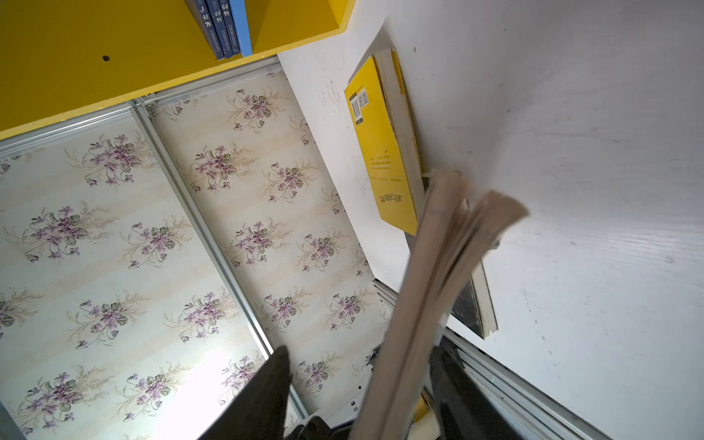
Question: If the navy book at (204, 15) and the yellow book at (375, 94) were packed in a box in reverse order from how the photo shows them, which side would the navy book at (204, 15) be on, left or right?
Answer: right

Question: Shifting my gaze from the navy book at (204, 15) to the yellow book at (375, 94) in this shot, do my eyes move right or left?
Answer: right

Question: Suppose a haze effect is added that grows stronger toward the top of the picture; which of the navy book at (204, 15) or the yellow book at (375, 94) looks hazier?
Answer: the navy book

